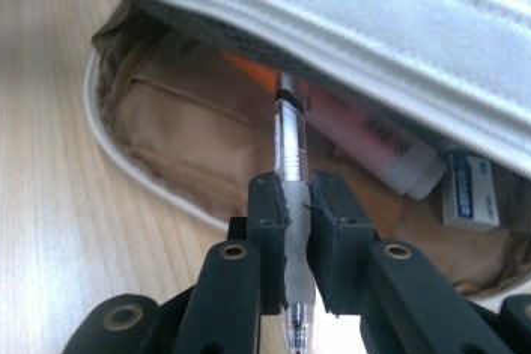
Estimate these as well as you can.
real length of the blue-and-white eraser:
3 cm
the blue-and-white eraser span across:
2 cm
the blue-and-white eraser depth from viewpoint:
13 cm
